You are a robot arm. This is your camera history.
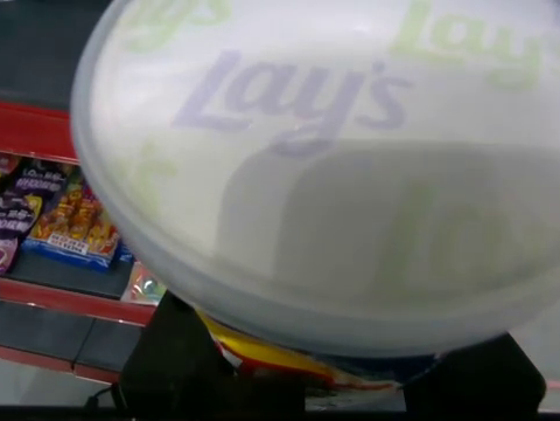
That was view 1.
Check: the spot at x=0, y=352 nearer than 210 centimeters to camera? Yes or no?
Yes.
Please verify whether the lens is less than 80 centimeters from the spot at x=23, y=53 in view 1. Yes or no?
Yes.
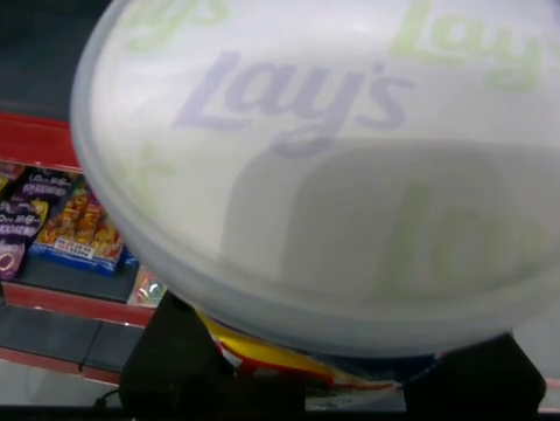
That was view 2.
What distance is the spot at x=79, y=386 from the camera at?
98.7 centimeters.
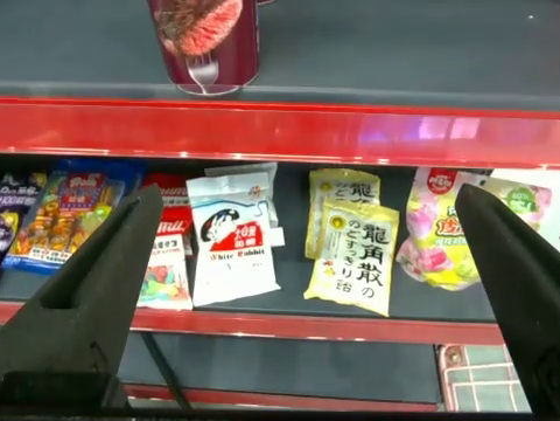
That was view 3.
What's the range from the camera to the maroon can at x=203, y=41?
22.4 centimeters.
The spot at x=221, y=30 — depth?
21.9 centimeters.
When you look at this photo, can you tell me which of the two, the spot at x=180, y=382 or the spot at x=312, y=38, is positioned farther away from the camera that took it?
The spot at x=180, y=382.
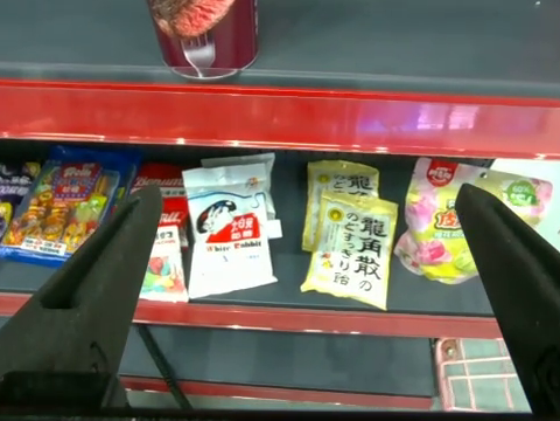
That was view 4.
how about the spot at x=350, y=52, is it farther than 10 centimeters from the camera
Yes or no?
Yes.
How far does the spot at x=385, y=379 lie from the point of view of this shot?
89.9 centimeters.
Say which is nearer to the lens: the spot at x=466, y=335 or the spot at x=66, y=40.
The spot at x=66, y=40.
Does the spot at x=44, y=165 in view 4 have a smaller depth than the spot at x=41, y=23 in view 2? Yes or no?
No.
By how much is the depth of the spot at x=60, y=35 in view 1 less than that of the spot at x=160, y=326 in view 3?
27.4 centimeters.
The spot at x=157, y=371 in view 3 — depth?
92.5 centimeters.
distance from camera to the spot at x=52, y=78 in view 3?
26.8 centimeters.
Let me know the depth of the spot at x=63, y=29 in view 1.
35.5 centimeters.
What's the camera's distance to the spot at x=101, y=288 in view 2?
64.9 centimeters.
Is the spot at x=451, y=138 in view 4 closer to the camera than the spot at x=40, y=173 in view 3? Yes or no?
Yes.
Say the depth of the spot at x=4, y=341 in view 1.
96.4 centimeters.
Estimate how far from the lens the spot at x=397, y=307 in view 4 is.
60.1 centimeters.
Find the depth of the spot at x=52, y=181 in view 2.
76.0 centimeters.
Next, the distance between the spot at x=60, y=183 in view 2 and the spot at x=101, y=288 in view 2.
25.4 centimeters.
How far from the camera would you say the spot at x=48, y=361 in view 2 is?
96.4 centimeters.
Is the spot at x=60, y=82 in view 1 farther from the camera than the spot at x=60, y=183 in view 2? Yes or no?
No.
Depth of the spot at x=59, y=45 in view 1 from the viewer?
33.7 centimeters.
